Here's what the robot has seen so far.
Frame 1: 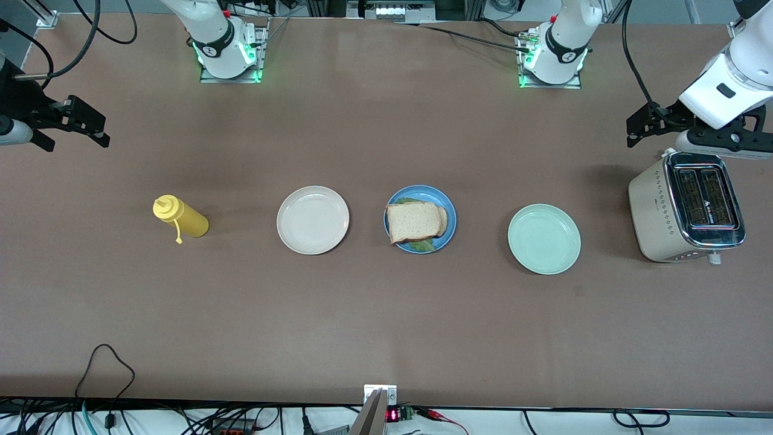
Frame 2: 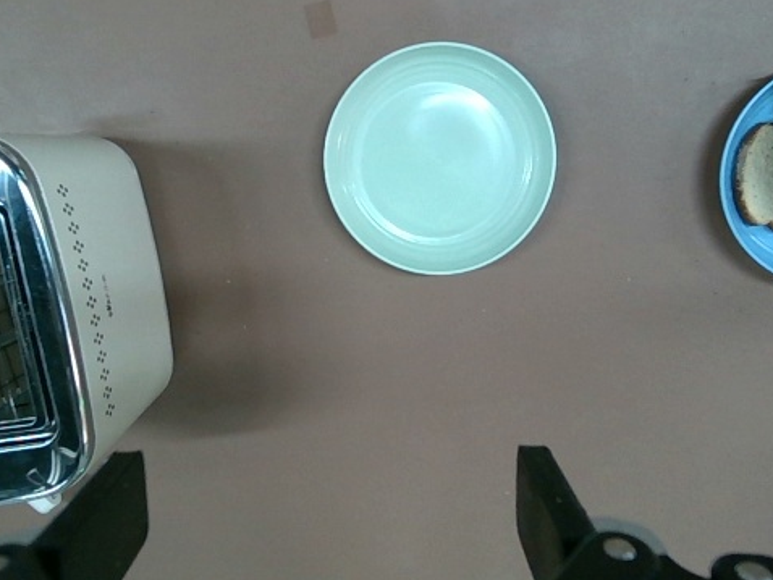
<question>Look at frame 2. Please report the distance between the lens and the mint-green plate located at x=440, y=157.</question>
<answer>55.3 centimetres.</answer>
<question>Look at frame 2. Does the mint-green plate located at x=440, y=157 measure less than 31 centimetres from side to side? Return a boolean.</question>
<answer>True</answer>
